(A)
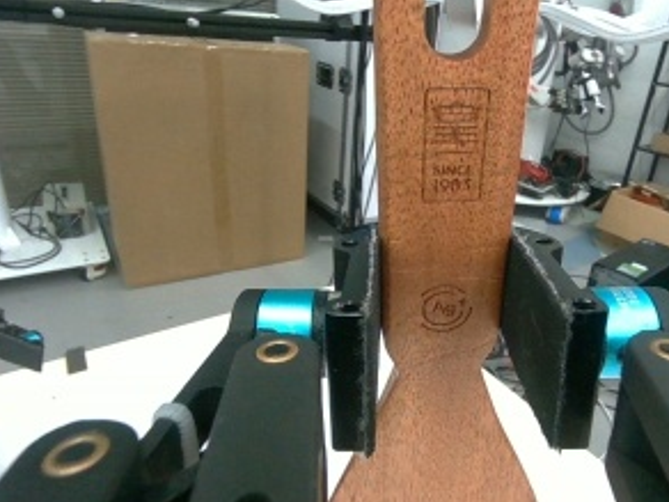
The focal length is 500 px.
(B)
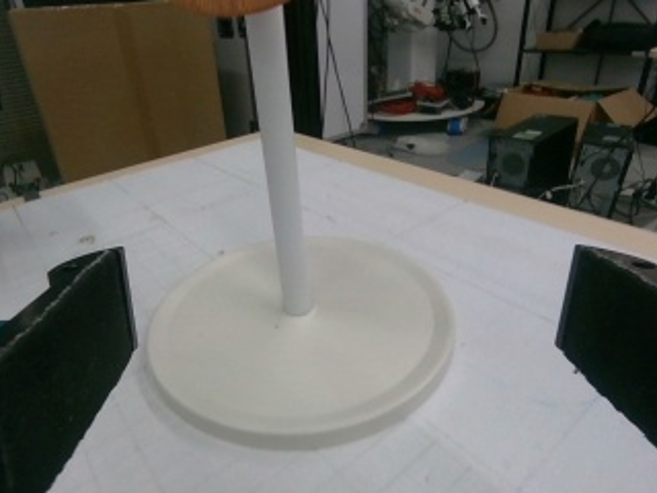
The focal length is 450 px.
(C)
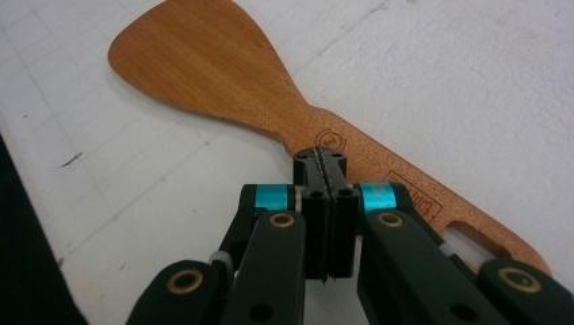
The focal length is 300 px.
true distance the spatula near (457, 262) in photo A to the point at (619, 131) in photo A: 11.3 feet
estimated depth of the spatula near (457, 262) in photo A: 0.3 feet
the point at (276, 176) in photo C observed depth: 0.4 feet
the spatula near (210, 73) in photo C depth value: 0.5 feet
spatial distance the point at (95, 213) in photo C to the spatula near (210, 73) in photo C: 0.3 feet
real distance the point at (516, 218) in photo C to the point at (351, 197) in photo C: 0.2 feet
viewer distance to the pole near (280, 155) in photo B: 0.8 feet
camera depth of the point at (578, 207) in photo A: 9.9 feet
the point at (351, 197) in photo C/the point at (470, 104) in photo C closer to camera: the point at (351, 197) in photo C
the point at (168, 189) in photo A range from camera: 6.3 feet
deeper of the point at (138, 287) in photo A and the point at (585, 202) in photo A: the point at (585, 202) in photo A
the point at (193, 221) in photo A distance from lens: 6.6 feet
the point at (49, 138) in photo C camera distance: 0.5 feet
